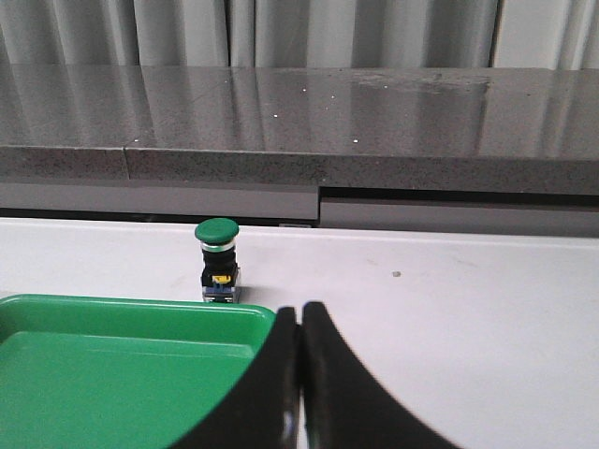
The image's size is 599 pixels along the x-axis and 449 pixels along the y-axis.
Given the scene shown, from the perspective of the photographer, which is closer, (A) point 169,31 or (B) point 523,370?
(B) point 523,370

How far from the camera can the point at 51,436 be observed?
0.300 m

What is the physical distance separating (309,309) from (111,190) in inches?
20.28

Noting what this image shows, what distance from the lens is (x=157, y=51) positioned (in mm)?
1050

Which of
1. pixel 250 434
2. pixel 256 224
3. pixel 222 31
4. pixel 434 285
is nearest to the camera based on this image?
pixel 250 434

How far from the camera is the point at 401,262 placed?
488 mm

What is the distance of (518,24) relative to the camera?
975 millimetres

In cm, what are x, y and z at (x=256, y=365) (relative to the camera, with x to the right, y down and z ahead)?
(-0.7, 2.8, 8.5)

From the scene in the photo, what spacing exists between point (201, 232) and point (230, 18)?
0.781 metres

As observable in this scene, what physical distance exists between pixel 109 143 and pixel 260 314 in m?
0.307

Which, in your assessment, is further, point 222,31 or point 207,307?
point 222,31

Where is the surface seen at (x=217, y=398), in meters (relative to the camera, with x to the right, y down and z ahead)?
(-0.056, 0.131, 0.327)

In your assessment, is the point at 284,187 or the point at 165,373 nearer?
the point at 165,373

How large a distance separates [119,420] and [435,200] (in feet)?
1.285

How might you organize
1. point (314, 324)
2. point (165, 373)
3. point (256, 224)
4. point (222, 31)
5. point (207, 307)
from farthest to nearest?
point (222, 31) → point (256, 224) → point (207, 307) → point (165, 373) → point (314, 324)

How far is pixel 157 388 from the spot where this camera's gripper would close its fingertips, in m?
0.261

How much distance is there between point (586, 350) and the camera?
0.372m

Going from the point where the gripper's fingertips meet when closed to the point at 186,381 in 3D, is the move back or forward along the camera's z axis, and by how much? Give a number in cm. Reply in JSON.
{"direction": "forward", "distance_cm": 22.6}

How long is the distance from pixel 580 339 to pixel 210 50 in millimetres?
920

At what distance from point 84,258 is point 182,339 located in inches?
7.55

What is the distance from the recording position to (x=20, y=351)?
0.372 meters

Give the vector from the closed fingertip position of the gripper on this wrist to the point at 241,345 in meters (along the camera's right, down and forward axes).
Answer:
(-0.048, 0.075, 0.259)

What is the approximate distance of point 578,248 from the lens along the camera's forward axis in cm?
51.0

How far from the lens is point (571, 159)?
0.483 meters

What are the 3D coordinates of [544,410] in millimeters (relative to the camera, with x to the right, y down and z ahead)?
(170, 135, 319)

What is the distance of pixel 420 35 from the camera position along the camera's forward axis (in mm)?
1092

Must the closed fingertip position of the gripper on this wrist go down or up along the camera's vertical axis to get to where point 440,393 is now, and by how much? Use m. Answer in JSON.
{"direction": "down", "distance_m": 0.097}
